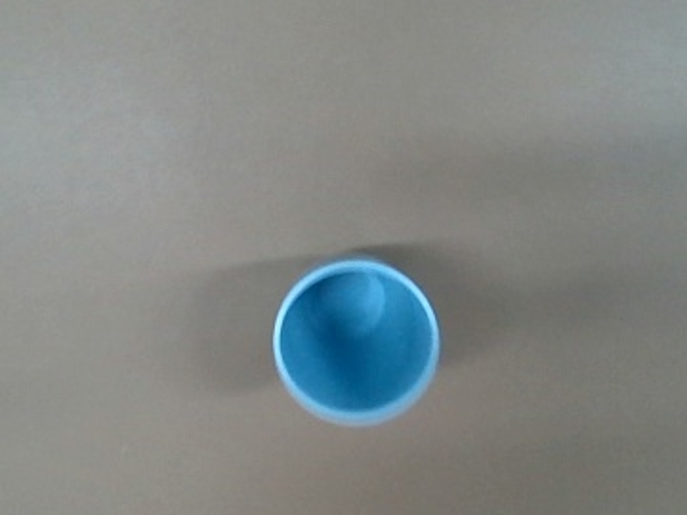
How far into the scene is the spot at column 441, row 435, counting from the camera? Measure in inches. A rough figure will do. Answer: I'd say 18 inches.
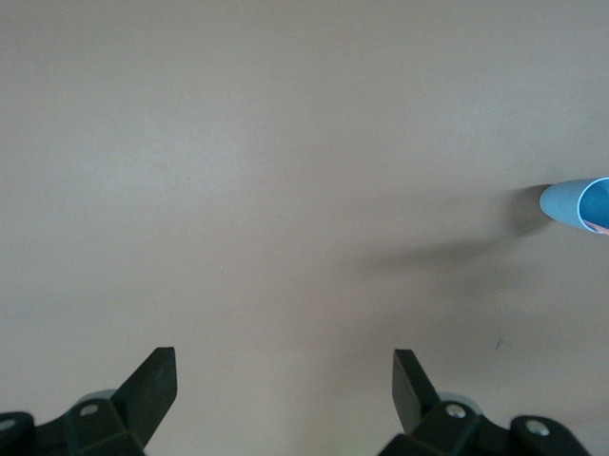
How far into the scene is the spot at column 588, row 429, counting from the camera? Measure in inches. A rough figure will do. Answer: I'd say 26 inches.
